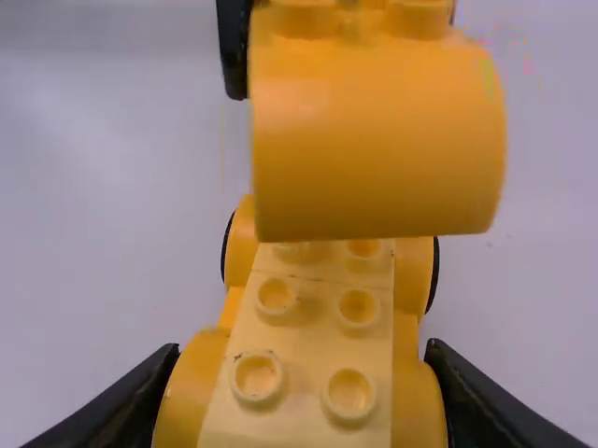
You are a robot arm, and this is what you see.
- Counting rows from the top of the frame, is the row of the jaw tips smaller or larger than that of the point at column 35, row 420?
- smaller
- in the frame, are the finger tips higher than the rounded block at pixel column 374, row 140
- no
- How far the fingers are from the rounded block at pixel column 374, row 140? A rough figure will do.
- approx. 7 cm
